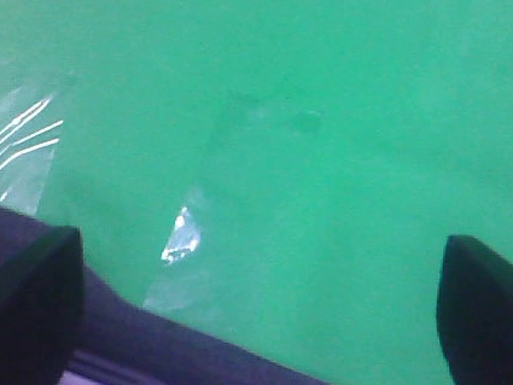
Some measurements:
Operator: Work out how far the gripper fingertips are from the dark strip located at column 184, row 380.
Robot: 9.4 inches
